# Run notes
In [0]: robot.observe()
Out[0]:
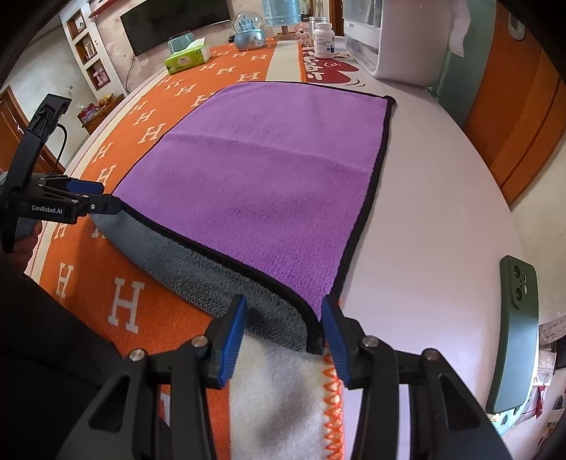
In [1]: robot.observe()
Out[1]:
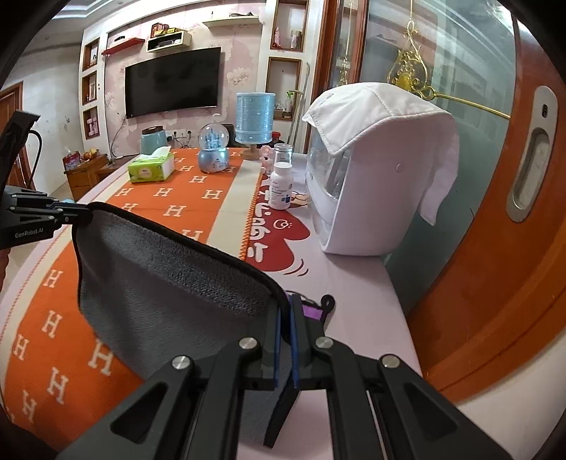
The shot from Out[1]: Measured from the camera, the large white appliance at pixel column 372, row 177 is 27 centimetres away.
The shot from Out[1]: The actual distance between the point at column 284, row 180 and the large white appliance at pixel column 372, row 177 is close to 22 centimetres.
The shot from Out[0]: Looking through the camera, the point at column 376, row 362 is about 6 centimetres away.
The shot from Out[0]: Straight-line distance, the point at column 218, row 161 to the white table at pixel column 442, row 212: 23 centimetres.
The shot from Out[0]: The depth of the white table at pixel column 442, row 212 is 17 centimetres.
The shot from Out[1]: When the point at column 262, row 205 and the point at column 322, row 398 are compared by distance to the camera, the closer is the point at column 322, row 398.
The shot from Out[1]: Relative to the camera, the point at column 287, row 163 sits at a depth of 45 centimetres.
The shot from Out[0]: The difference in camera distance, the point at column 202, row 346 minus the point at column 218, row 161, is -14 centimetres.
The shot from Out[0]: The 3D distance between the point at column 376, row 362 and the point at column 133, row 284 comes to 20 centimetres.
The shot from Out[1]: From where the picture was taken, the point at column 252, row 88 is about 166 centimetres away.
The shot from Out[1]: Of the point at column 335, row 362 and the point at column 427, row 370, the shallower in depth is the point at column 335, row 362.
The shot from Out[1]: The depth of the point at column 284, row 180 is 45 centimetres.
